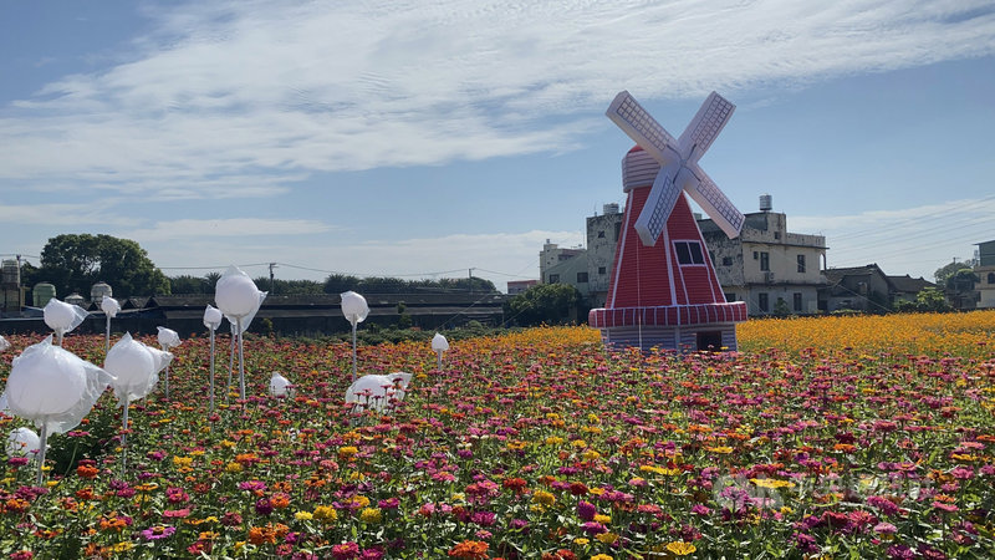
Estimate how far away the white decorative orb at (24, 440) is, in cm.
726.2
